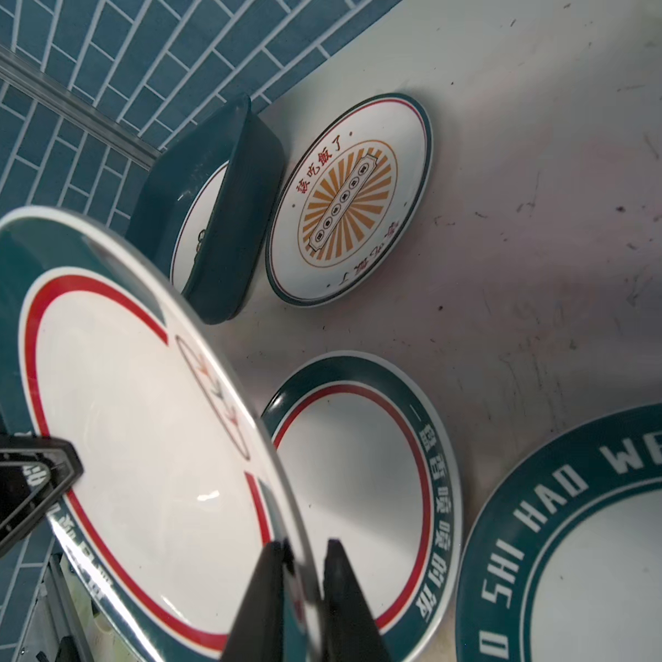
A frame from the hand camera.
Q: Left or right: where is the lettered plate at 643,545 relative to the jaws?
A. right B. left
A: A.
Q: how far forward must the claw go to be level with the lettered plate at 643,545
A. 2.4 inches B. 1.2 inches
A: B.
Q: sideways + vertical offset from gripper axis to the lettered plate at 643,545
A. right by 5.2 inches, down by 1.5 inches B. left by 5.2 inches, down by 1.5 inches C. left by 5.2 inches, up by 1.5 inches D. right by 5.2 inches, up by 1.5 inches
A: A.
